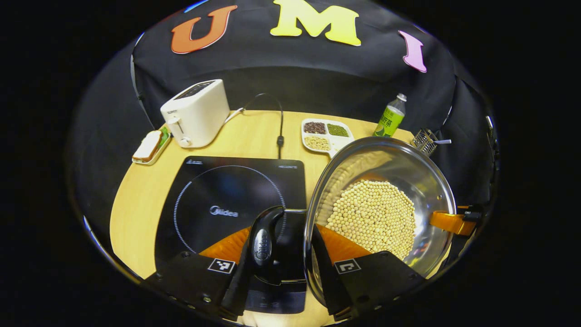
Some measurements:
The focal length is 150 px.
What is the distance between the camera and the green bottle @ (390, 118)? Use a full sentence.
The image puts the green bottle @ (390, 118) at a depth of 0.320 m.
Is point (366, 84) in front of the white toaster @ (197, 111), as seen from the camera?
no
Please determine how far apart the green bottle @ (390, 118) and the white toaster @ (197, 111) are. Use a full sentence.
The Euclidean distance from the green bottle @ (390, 118) to the white toaster @ (197, 111) measures 0.509 m.
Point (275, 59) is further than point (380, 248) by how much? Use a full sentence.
Along the optical axis, point (275, 59) is offset behind point (380, 248) by 0.233 m.
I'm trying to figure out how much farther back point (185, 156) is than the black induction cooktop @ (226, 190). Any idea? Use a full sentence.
Along the viewing axis, point (185, 156) lies beyond the black induction cooktop @ (226, 190) by 0.104 m.
